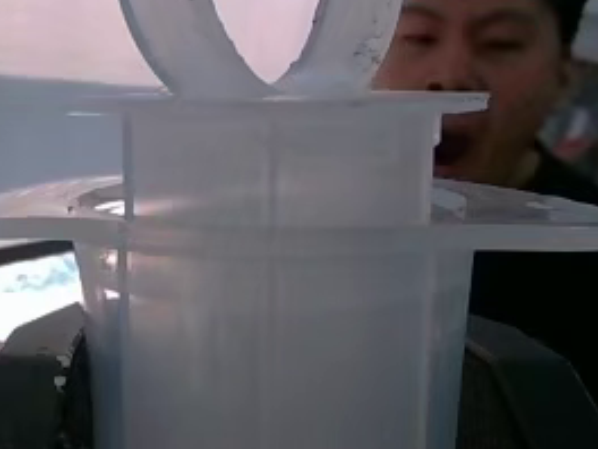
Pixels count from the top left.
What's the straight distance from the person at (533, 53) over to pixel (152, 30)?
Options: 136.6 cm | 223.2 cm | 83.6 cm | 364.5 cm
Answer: 83.6 cm
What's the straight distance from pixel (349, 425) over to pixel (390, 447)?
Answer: 0.5 cm.
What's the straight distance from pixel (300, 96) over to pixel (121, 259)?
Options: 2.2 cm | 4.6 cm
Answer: 2.2 cm
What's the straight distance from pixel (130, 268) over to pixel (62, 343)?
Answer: 1.1 cm.
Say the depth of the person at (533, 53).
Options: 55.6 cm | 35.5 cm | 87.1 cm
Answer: 87.1 cm
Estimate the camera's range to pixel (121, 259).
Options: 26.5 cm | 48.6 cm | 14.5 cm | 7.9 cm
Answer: 7.9 cm
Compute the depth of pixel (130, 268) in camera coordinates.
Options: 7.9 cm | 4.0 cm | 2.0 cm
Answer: 7.9 cm
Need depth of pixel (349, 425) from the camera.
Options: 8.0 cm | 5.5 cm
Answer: 8.0 cm
